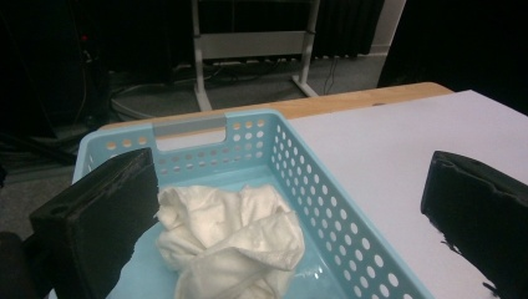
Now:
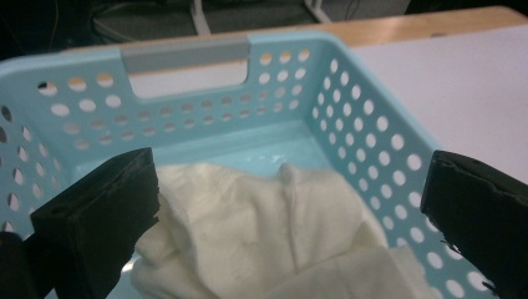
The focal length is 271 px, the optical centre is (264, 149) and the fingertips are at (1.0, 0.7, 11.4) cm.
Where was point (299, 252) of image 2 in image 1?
[243, 220]
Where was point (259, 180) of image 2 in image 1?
[227, 190]
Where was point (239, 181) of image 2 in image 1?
[216, 192]
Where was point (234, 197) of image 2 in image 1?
[213, 200]
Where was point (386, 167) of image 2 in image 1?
[307, 185]
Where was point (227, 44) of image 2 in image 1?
[212, 118]
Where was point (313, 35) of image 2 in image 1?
[264, 111]
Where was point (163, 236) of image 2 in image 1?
[174, 214]
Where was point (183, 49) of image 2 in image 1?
[187, 122]
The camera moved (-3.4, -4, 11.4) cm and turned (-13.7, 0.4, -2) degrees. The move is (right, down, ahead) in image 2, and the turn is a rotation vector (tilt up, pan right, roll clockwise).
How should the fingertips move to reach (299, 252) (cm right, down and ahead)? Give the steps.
Same point in image 1: (243, 220)
Lens distortion: small
Without the rotation = (243, 220) rotated by (13.7, -0.4, 2) degrees = (241, 153)
Parallax in y = 153 - 252 = -99 px
Pixels from centre = 153 - 149 = 4 px
Depth = (focal length * move down - pixels from centre * move ahead) / parallax = (271 * (-4) - 4 * 11.4) / (-99) = (-1084 - 45.6) / (-99) = -1129.6 / (-99) = 11.4 cm
Right of the camera = (x - centre x) * depth / focal length = (299 - 264) * 11.4 / 271 = 1.5 cm
Down from the camera = (y - centre y) * depth / focal length = (252 - 149) * 11.4 / 271 = 4.3 cm
From the fingertips = (right, down, depth) - fingertips = (1.5, 4.3, 11.4) - (1.0, 0.7, 11.4) = (0.5, 3.6, 0.0) cm
Would closing now pinch that exact spot? no
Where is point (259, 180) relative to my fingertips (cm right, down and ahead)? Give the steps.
Same point in image 1: (227, 190)
Lens distortion: small
Without the rotation = (227, 190) rotated by (13.7, -0.4, 2) degrees = (225, 124)
Parallax in y = 124 - 180 = -56 px
Pixels from centre = 124 - 149 = -25 px
Depth = (focal length * move down - pixels from centre * move ahead) / parallax = (271 * (-4) - (-25) * 11.4) / (-56) = (-1084 - (-285)) / (-56) = -799 / (-56) = 14.3 cm
Right of the camera = (x - centre x) * depth / focal length = (259 - 264) * 14.3 / 271 = -0.3 cm
Down from the camera = (y - centre y) * depth / focal length = (180 - 149) * 14.3 / 271 = 1.6 cm
From the fingertips = (right, down, depth) - fingertips = (-0.3, 1.6, 14.3) - (1.0, 0.7, 11.4) = (-1.3, 0.9, 2.9) cm
Would closing now pinch that exact spot? no
